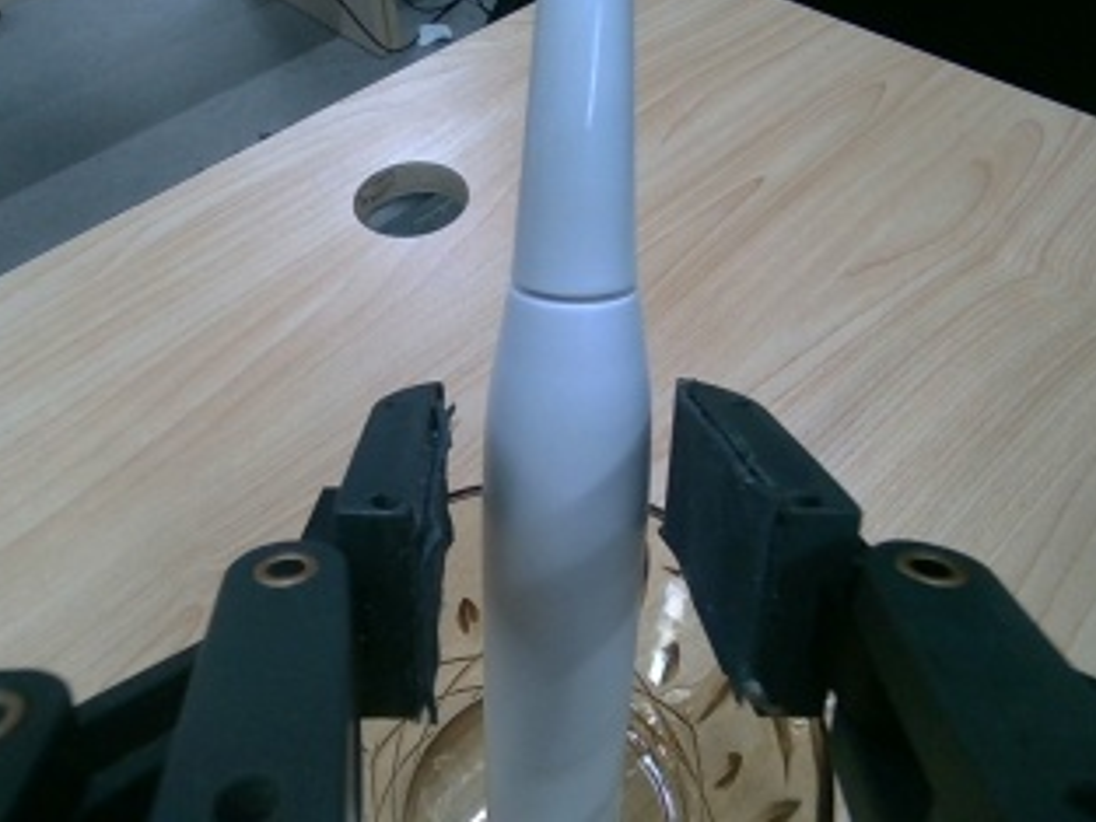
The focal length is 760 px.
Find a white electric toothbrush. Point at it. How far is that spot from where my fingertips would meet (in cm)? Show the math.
Where the fingertips would meet: pixel (544, 453), depth ≈ 11.4 cm
White electric toothbrush: pixel (569, 383), depth ≈ 8.9 cm
Ahead = object depth − fingertip depth = 8.9 − 11.4 = -2.5 cm
Right of the fingertips ≈ 0.1 cm
Down from the fingertips ≈ -1.0 cm
Distance = √(ahead² + right² + down²) = √((-2.5)² + 0.1² + (-1.0)²) = 2.7 cm
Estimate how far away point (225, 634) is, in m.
0.061
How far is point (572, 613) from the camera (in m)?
0.097
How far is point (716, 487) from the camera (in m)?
0.086
